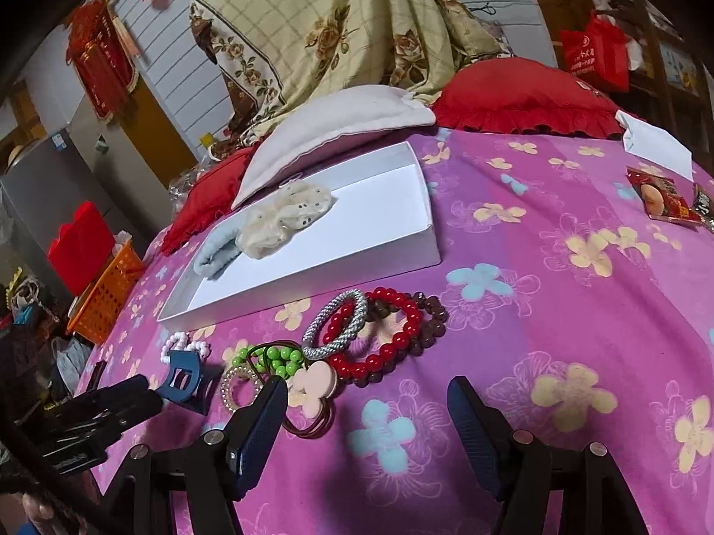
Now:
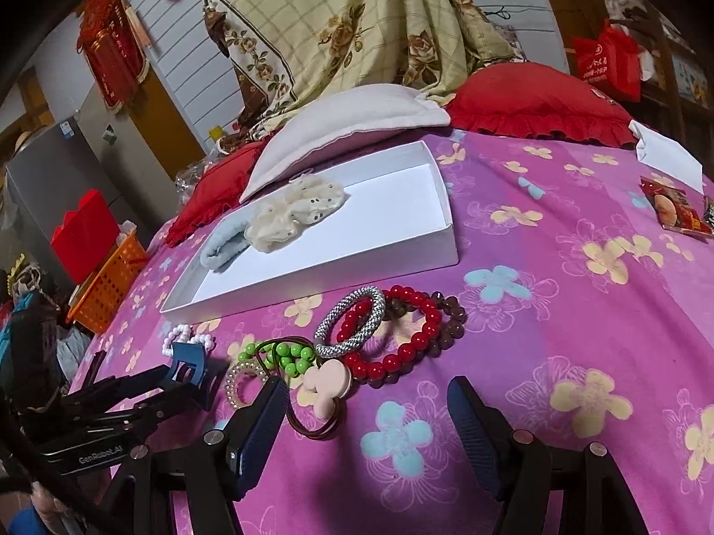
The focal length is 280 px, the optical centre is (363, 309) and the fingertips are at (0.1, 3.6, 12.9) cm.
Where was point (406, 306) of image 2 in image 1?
[389, 307]
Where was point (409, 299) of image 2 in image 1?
[391, 300]
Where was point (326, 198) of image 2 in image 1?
[314, 203]
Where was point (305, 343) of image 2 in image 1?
[294, 346]
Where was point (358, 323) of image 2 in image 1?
[343, 325]
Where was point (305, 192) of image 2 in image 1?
[294, 198]
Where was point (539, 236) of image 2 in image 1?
[522, 232]
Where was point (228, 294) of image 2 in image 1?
[221, 301]
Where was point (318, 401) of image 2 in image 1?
[306, 401]
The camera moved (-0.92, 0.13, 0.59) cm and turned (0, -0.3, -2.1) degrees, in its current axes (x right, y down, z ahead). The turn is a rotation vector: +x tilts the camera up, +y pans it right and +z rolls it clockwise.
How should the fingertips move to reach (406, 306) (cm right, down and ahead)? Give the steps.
In image 1: (389, 307)
Lens distortion: too large to triangulate
Depth by eye ~ 17.8 cm
Right of the camera = (x - centre x) * depth / focal length = (406 - 363) * 17.8 / 280 = 2.7 cm
Down from the camera = (y - centre y) * depth / focal length = (306 - 309) * 17.8 / 280 = -0.2 cm
Offset = (right, down, depth) - fingertips = (2.7, -0.2, 17.8) - (0.1, 3.6, 12.9) = (2.6, -3.8, 4.9) cm
Between the fingers? no
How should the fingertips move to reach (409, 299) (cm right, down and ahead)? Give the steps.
In image 1: (391, 300)
Lens distortion: small
With the camera's turn undone = (391, 300) rotated by (0, 0.3, 2.1) degrees = (393, 301)
Shift in x = 393 - 409 = -16 px
Pixels from centre = 393 - 363 = 30 px
Depth = (focal length * move right - pixels from centre * move ahead) / shift = (280 * (-0.92) - 30 * 0.59) / (-16) = (-257.6 - 17.7) / (-16) = -275.3 / (-16) = 17.2 cm
Right of the camera = (x - centre x) * depth / focal length = (409 - 363) * 17.2 / 280 = 2.8 cm
Down from the camera = (y - centre y) * depth / focal length = (299 - 309) * 17.2 / 280 = -0.6 cm
Offset = (right, down, depth) - fingertips = (2.8, -0.6, 17.2) - (0.1, 3.6, 12.9) = (2.7, -4.2, 4.3) cm
Between the fingers? no
